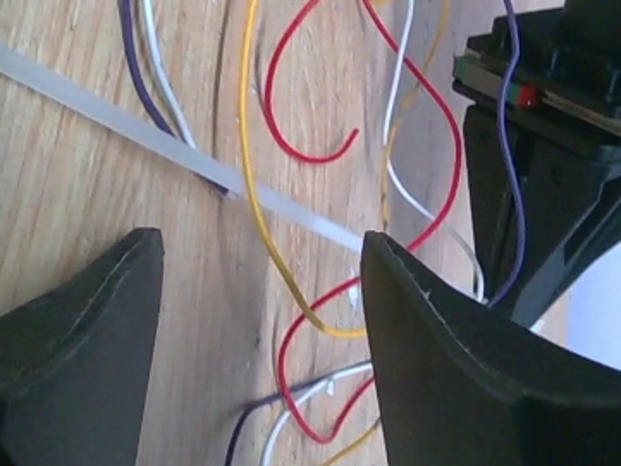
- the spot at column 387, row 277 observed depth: 12 centimeters
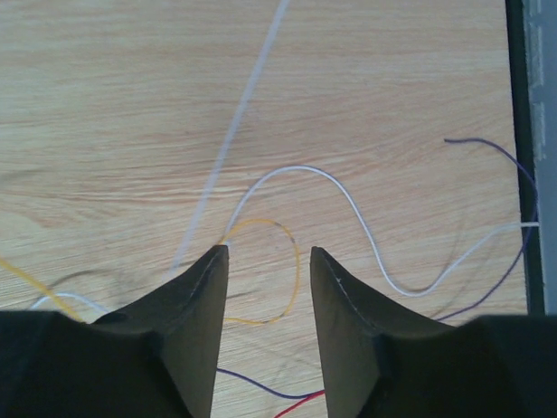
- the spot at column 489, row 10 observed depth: 26 centimeters
